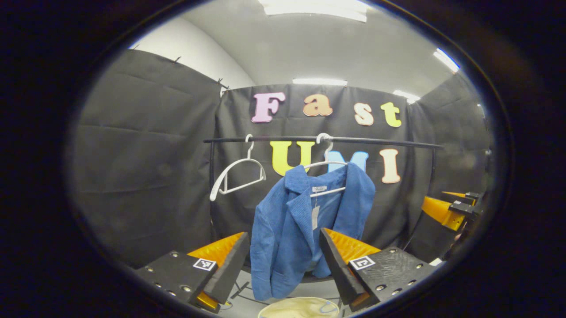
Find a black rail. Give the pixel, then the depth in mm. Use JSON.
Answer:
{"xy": [376, 141], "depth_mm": 371}

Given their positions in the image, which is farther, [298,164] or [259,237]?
[298,164]

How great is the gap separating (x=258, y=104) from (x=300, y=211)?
110.4cm

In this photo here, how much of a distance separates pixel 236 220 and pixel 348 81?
311.5cm

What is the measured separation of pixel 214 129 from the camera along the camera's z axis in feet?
3.701

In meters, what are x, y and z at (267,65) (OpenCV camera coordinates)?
(-0.283, -2.033, 2.042)

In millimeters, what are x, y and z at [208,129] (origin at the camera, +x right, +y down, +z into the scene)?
(-636, -306, 1065)

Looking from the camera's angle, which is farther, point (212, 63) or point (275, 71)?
point (275, 71)

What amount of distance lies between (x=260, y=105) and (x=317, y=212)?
1069 millimetres

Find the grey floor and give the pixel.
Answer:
(248, 289)

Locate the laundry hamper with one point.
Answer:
(300, 306)

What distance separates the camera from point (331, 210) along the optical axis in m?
0.452

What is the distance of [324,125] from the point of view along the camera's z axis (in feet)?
3.502

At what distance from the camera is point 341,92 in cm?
104.4

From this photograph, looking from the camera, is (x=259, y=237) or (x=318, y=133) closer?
(x=259, y=237)

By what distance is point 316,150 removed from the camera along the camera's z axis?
3.348ft

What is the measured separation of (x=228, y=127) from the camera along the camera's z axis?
1.114m

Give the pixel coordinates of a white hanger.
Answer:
(326, 161)

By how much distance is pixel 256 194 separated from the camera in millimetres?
1013

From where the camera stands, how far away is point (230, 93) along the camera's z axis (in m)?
1.193

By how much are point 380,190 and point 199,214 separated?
1.398m

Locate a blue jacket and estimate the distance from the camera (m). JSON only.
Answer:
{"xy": [305, 221], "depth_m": 0.315}
